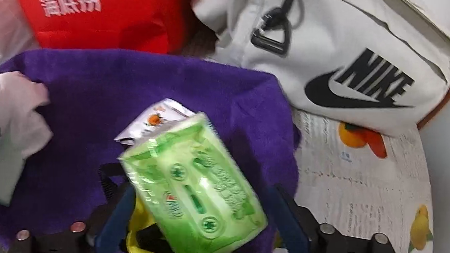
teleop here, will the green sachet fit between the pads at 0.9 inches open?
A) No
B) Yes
A) No
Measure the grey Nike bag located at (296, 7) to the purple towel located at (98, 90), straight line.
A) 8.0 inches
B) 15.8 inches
A) 8.0 inches
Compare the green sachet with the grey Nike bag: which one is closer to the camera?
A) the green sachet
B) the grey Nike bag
A) the green sachet
